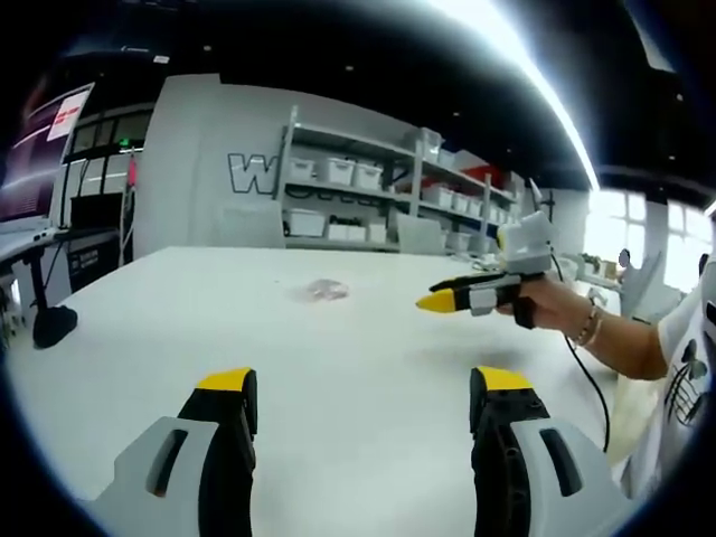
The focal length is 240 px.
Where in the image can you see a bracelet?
(589,327)

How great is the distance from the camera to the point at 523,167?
432.6 cm

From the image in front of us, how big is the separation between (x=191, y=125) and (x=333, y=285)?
363.2cm

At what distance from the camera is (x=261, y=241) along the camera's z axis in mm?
1478

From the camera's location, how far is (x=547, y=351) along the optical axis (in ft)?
0.933

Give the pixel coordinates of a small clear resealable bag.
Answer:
(322, 291)

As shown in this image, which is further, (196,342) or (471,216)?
(471,216)

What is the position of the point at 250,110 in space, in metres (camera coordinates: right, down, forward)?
(-1.667, -2.347, 2.603)

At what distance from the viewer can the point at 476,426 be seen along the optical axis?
0.077m

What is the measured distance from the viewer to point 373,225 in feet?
10.648

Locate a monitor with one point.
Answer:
(39, 157)

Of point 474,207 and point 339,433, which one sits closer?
point 339,433

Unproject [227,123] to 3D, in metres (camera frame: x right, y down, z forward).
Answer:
(-1.954, -2.104, 2.511)

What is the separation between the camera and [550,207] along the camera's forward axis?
1823 mm

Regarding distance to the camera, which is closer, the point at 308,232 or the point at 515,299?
the point at 515,299

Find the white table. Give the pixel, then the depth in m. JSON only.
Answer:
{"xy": [336, 380], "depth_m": 0.215}

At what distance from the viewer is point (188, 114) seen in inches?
84.83

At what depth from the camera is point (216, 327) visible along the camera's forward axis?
273mm

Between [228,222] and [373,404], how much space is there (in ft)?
4.999

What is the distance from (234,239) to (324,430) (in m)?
1.497

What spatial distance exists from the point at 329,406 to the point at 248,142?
3584mm
